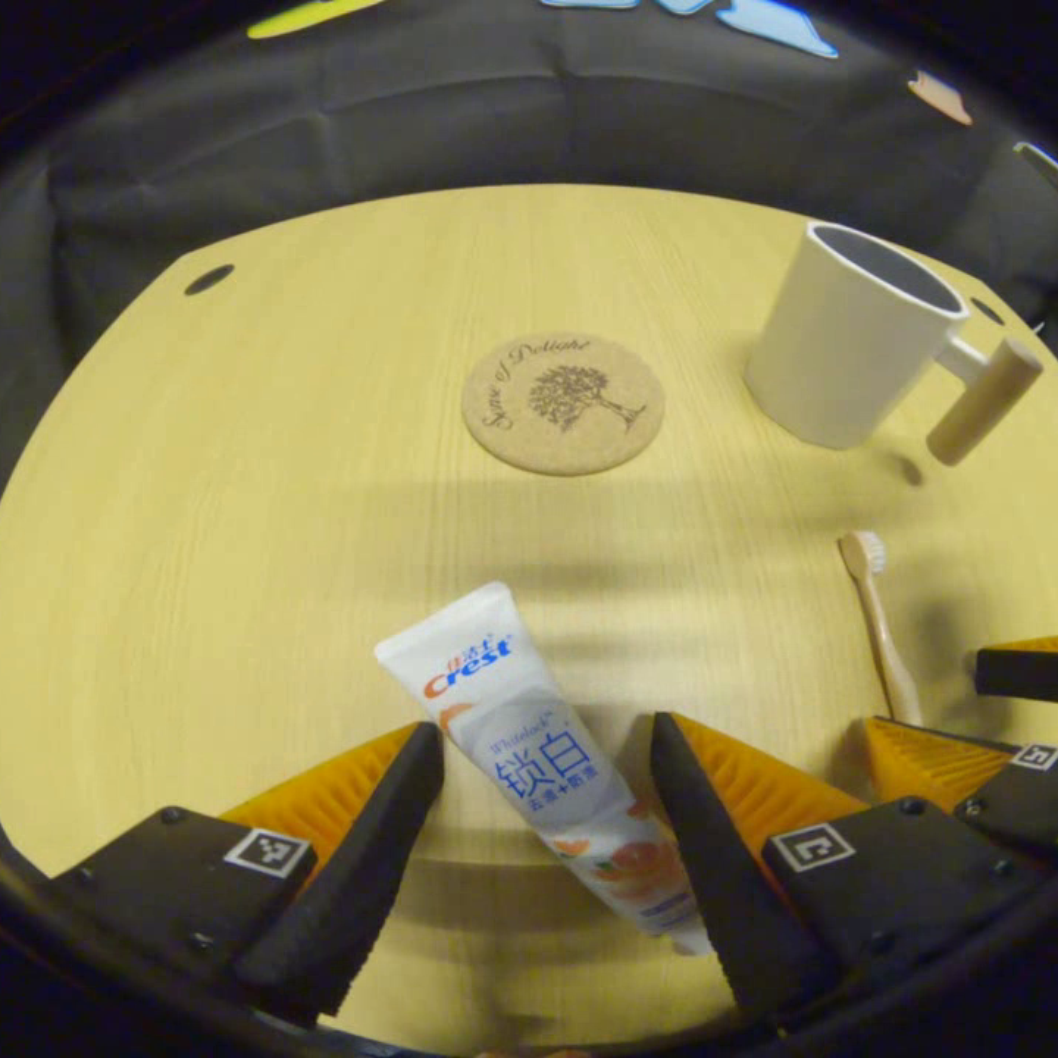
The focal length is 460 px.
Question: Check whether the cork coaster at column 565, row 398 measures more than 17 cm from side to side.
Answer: nope

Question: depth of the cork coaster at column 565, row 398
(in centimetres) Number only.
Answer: 20.2

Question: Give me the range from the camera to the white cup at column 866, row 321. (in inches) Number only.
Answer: 4.8

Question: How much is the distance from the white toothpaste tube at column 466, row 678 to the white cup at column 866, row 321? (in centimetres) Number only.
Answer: 20.1

